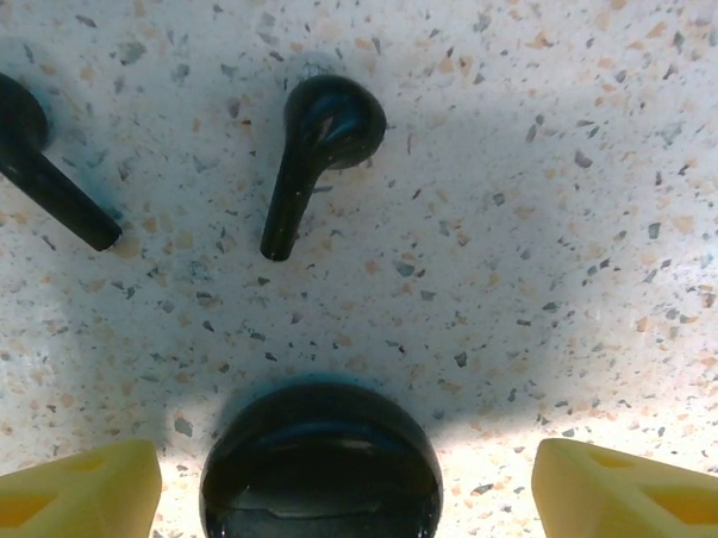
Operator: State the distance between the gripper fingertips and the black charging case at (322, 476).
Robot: About 6 mm.
